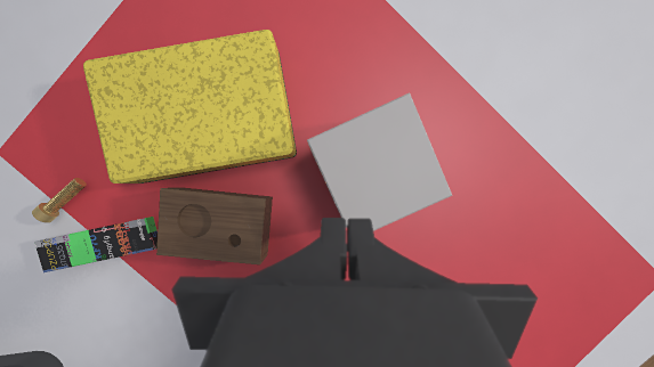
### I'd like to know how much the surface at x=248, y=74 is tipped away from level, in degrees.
About 0 degrees

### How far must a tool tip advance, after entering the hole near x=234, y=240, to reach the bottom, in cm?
About 0.6 centimetres

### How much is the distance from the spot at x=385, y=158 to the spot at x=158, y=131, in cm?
About 13.2 centimetres

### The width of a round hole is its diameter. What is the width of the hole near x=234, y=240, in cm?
About 0.8 centimetres

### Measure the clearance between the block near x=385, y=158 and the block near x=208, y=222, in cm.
About 3.8 centimetres

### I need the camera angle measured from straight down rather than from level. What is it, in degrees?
About 1 degree

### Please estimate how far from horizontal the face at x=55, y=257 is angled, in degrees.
About 0 degrees

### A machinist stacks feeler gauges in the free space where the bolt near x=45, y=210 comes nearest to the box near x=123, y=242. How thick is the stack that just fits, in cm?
About 1.0 centimetres

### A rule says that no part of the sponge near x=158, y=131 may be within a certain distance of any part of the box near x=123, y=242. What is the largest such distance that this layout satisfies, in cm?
About 2.3 centimetres

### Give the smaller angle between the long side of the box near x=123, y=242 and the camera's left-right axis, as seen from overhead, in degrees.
About 12 degrees

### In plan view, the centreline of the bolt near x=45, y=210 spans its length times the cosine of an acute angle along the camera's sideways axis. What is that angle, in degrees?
About 40 degrees

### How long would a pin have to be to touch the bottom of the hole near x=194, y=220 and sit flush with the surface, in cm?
About 0.4 centimetres

